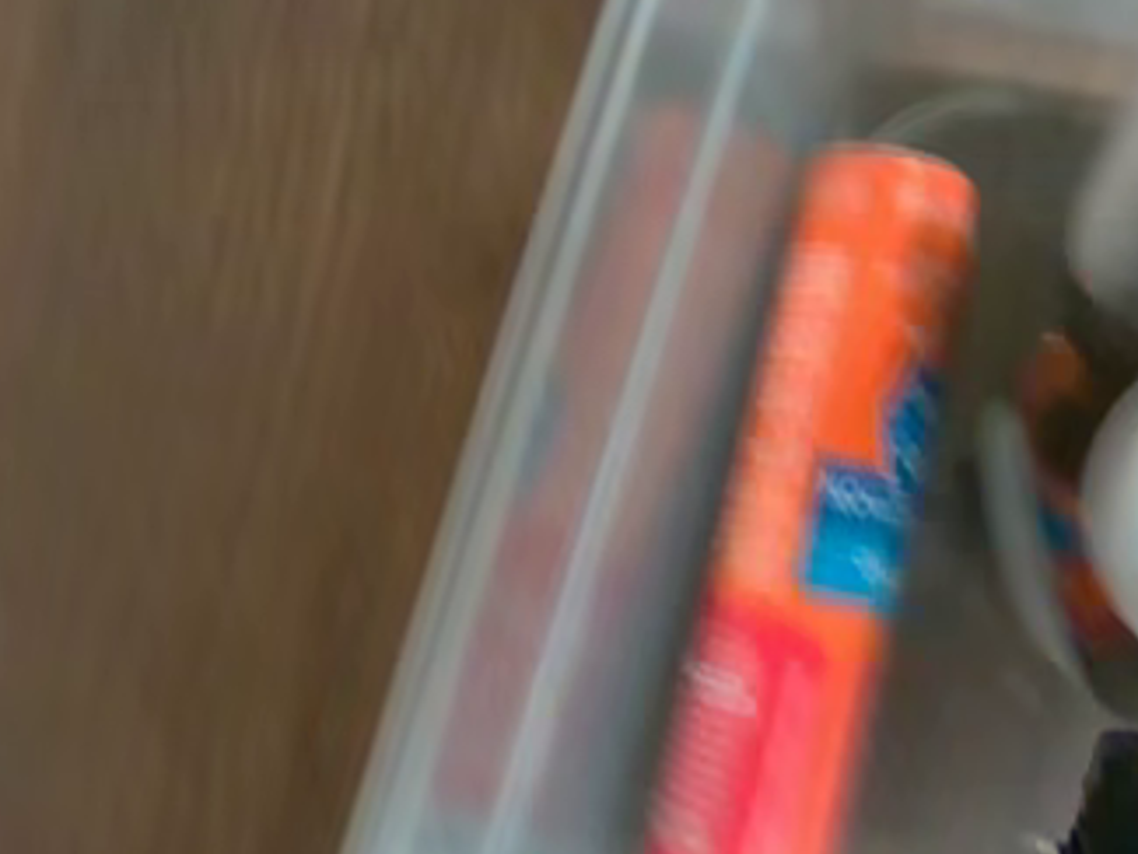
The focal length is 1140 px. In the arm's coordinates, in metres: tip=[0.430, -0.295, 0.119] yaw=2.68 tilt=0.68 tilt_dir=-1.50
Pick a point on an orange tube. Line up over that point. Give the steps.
Orange tube: at (793, 572)
Spot straight below the gripper: (745, 677)
Gap right in the image ≈ 0.008 m
Gap up in the image ≈ 0.016 m
Image right, in the arm's axes = (cos(yaw), sin(yaw)) = (cos(2.68), sin(2.68)) = (-0.895, 0.445)
Image up, in the arm's axes = (-sin(yaw), cos(yaw)) = (-0.445, -0.895)
Move = gap right * image right + gap up * image up = 0.008 * (-0.895, 0.445) + 0.016 * (-0.445, -0.895) = (-0.014, -0.011) m
Target = tip + move = (0.430, -0.295) + (-0.014, -0.011) = (0.416, -0.306) m
Distance to move = sqrt((-0.014)^2 + (-0.011)^2) = 0.018 m
Lined up before moving (within 0.02 m)? 0.018 < 0.02, so yes
